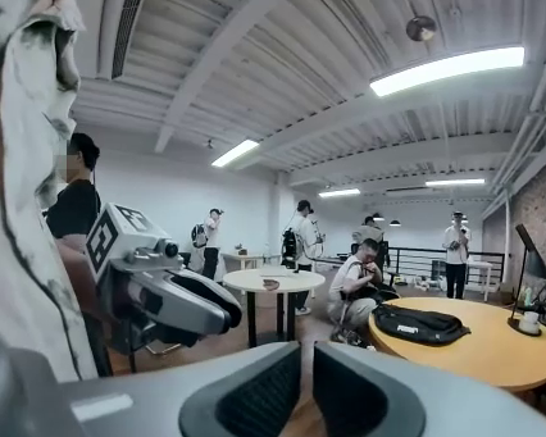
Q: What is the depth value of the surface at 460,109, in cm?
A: About 179.8 cm
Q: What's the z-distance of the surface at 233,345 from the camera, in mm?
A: About 1802 mm
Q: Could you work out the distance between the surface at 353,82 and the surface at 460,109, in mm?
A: About 1595 mm
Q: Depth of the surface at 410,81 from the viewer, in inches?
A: About 45.4 in
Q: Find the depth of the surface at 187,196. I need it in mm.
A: About 3918 mm
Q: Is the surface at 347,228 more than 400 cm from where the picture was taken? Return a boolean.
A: True
